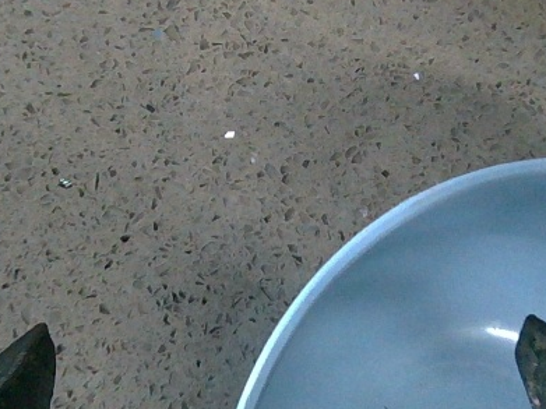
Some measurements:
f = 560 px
farther one between the point at (98, 303) and the point at (464, 7): The point at (464, 7)
the point at (41, 60) depth: 154 mm
estimated 3D distance, the point at (464, 7) to the point at (185, 291): 122 mm
the point at (158, 34) depth (from camera): 162 mm
the point at (185, 291) depth value: 144 mm
straight-line distance the point at (98, 303) to the point at (268, 303): 44 mm
camera range to the point at (268, 303): 147 mm
